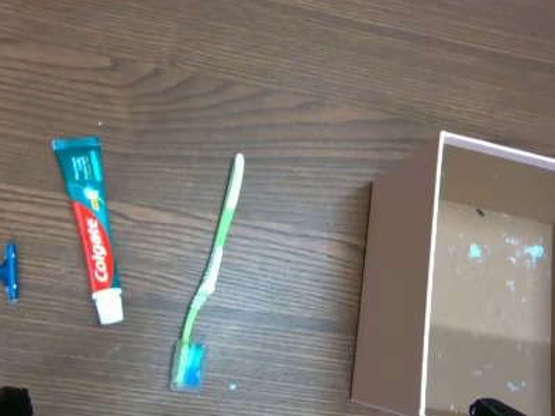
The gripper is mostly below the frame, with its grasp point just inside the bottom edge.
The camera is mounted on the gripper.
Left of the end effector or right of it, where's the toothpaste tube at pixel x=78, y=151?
Left.
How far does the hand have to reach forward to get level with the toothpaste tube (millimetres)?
276 mm.
